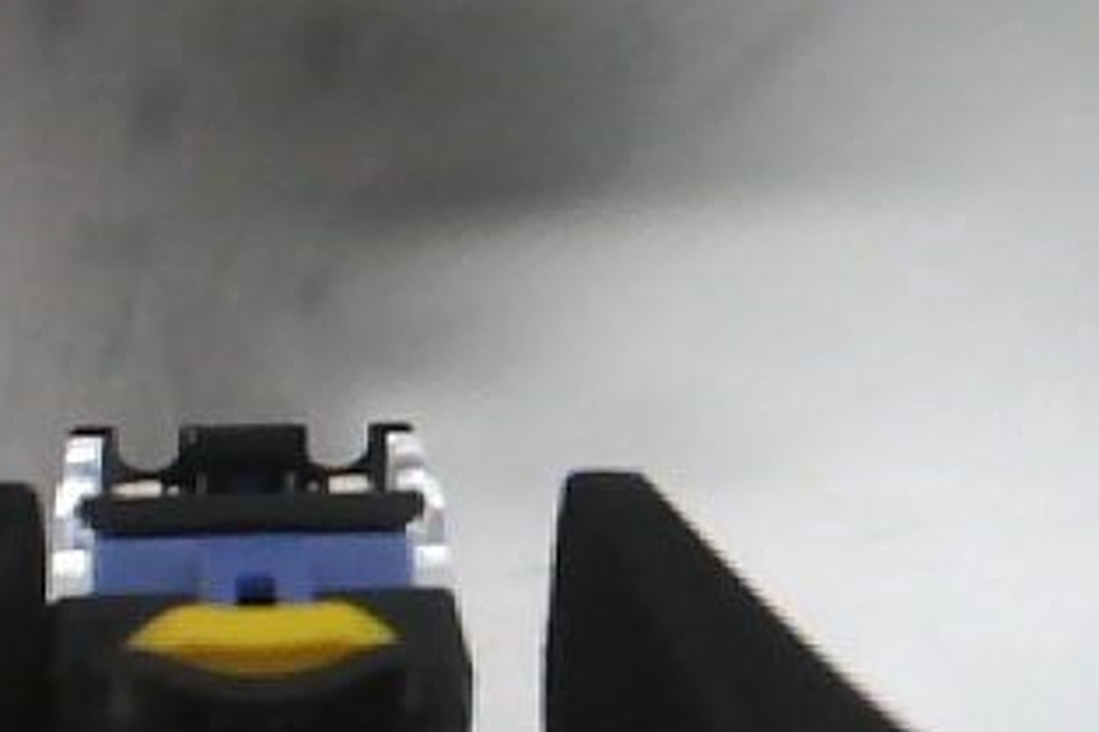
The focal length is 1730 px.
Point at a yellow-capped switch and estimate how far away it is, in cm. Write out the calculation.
Location: (260, 642)
Endpoints: (127, 642), (393, 635)
Span in the image = √((393 − 127)² + (642 − 635)²) = 266 px
True span ≈ 1.6 cm
Depth = focal length × true span ÷ span in the image = 1730 × 1.6 ÷ 266 = 10.4 cm
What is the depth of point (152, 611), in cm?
10.8
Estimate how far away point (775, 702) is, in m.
0.088
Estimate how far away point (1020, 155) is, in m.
0.192
